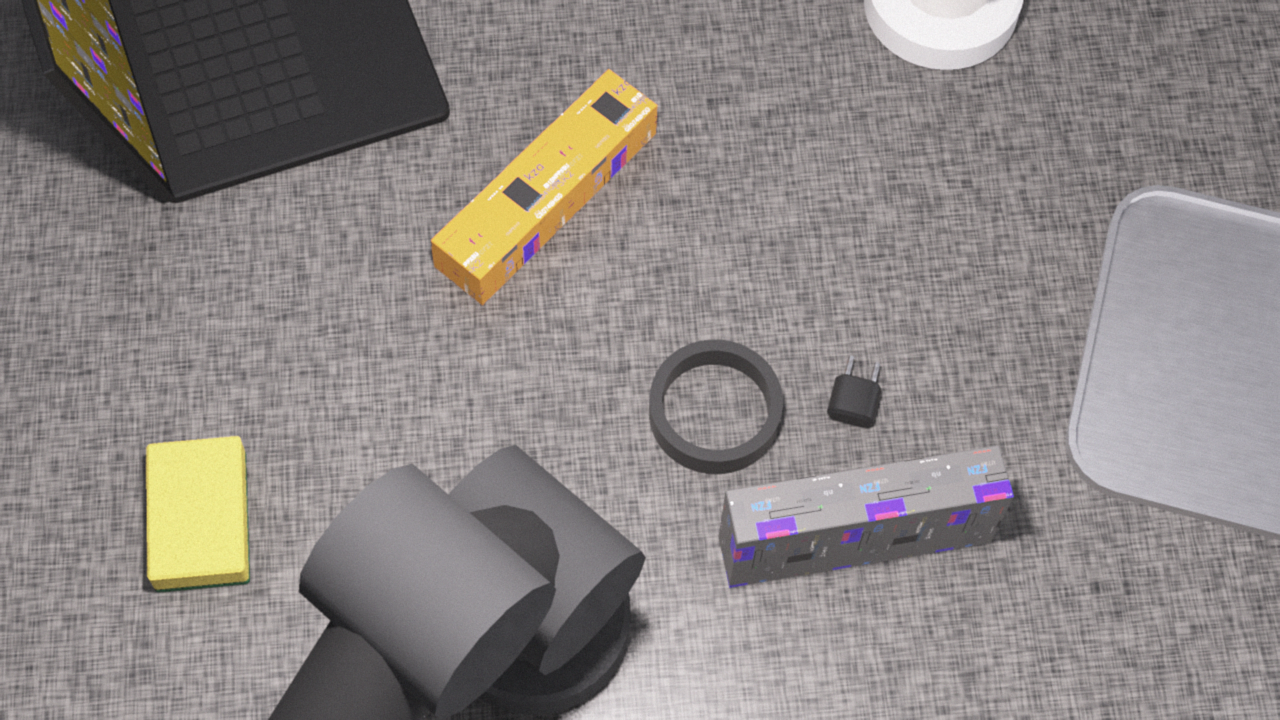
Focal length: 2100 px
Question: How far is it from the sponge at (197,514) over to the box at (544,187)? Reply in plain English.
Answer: A straight line from the sponge at (197,514) to the box at (544,187) would be 34 centimeters long.

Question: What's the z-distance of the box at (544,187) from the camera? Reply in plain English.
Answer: In this image, the depth of the box at (544,187) is roughly 152 centimeters.

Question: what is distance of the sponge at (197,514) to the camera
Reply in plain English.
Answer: The sponge at (197,514) is at a depth of 142 centimeters.

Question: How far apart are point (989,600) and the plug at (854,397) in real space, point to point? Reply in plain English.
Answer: The Euclidean distance from point (989,600) to the plug at (854,397) measures 17 centimeters.

